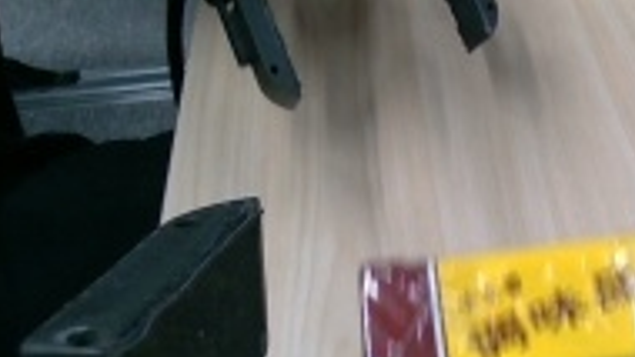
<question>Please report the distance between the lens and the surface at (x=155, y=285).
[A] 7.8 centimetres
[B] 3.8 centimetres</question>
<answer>A</answer>
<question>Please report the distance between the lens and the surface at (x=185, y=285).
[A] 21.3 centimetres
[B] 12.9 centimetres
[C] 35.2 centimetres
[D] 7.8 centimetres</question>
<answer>D</answer>
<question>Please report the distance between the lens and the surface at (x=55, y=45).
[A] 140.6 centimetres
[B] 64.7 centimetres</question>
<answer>A</answer>
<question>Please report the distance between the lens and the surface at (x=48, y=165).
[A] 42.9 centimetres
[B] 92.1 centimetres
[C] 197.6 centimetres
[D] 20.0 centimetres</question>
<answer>A</answer>
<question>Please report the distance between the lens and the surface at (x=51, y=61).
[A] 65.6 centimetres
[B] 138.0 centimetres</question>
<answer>B</answer>
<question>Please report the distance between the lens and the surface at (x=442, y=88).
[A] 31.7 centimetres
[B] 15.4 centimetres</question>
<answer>A</answer>
